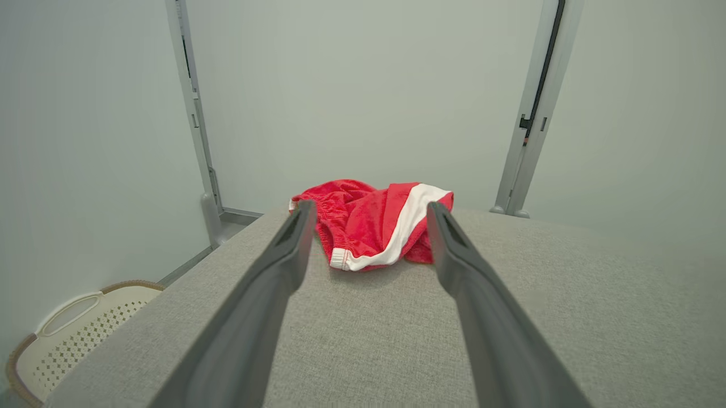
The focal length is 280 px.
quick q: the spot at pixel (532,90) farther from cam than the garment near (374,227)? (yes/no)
Yes.

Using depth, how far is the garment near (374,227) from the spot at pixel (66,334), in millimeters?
650

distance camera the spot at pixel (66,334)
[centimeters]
49.9

